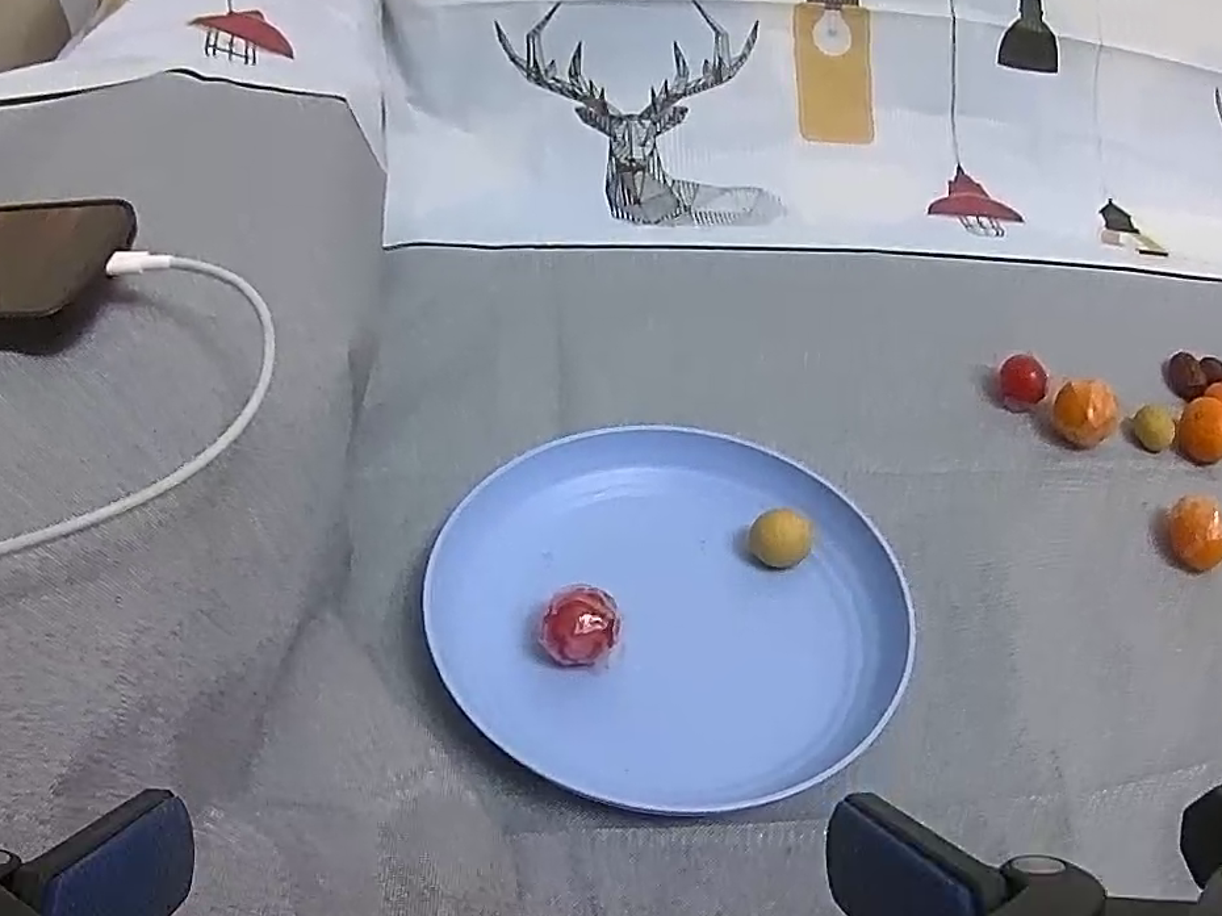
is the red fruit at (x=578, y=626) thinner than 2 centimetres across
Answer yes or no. no
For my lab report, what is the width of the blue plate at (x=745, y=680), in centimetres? roughly 20.0 centimetres
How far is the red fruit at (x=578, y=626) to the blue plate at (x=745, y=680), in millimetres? roughly 73 millimetres
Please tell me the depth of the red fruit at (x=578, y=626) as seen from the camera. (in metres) roughly 0.378 metres
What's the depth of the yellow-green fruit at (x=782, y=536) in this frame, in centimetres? roughly 41.4 centimetres
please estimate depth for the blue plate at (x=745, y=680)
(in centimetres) roughly 38.7 centimetres
